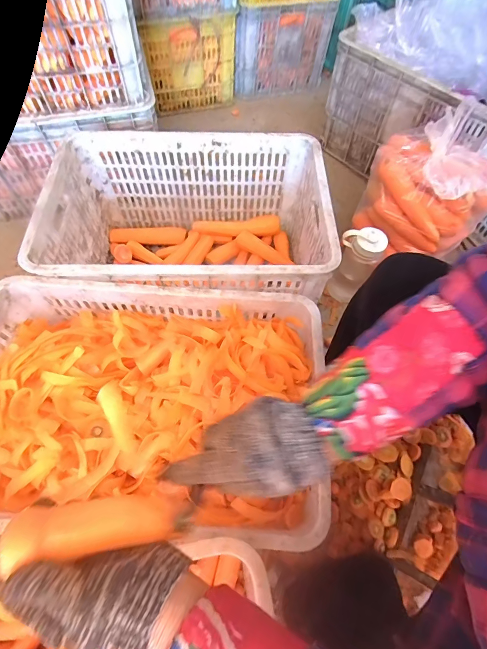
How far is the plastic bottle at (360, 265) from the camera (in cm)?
77.7
